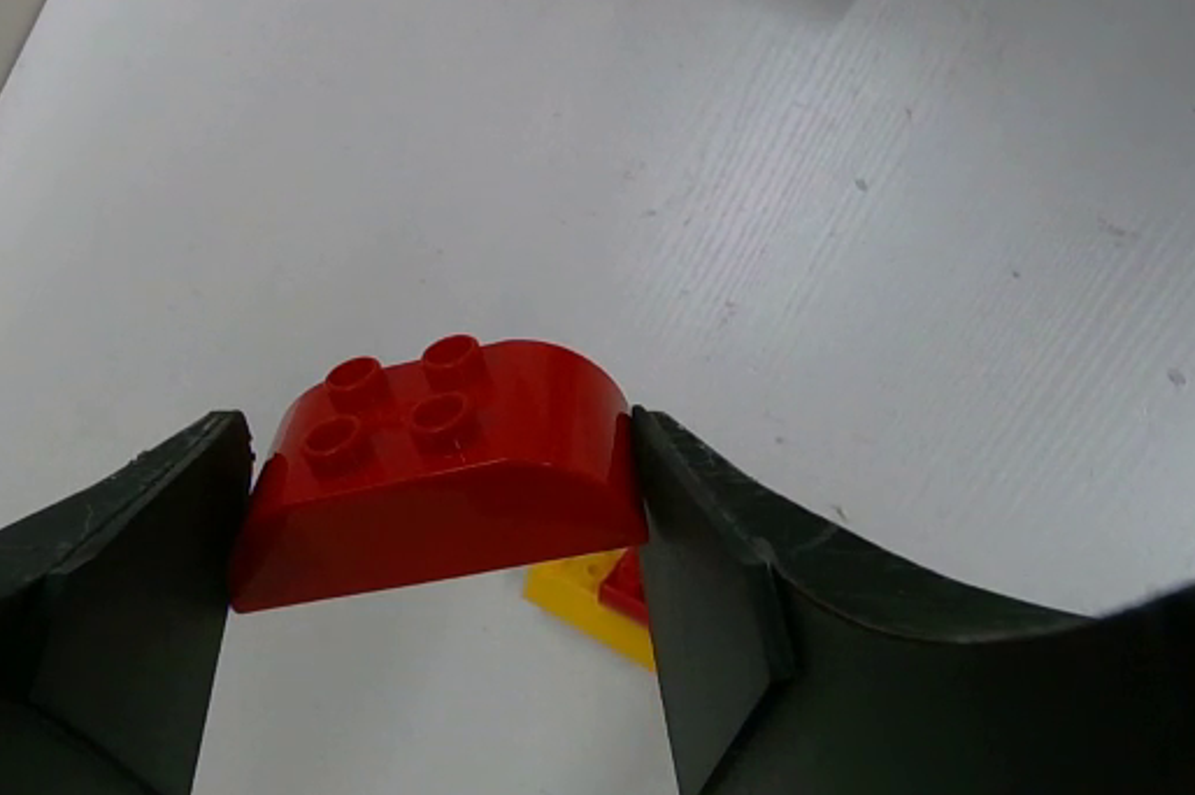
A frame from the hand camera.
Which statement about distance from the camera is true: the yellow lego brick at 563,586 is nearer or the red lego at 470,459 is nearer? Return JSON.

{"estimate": "the red lego is nearer"}

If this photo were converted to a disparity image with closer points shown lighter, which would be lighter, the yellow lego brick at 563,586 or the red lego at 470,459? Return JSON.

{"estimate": "the red lego"}

